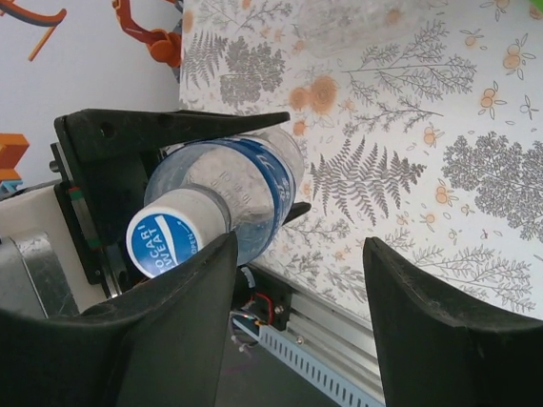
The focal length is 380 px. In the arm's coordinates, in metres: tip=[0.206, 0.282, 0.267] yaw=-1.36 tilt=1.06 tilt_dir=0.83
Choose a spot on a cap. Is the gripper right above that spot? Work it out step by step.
Cap: at (168, 243)
Where the gripper would land: (510, 202)
Error right in the image ≈ -0.017 m
Error up in the image ≈ 0.004 m
Image right, in the arm's axes = (cos(yaw), sin(yaw)) = (cos(-1.36), sin(-1.36)) = (0.209, -0.978)
Image up, in the arm's axes = (-sin(yaw), cos(yaw)) = (0.978, 0.209)
Move = error right × image right + error up × image up = -0.017 × (0.209, -0.978) + 0.004 × (0.978, 0.209) = (0.000, 0.017) m
Target = tip + move = (0.206, 0.282) + (0.000, 0.017) = (0.206, 0.299) m
Distance to move = √(0.000² + 0.017²) = 0.017 m
Lined up (within 0.02 m)? 0.017 < 0.02, so yes
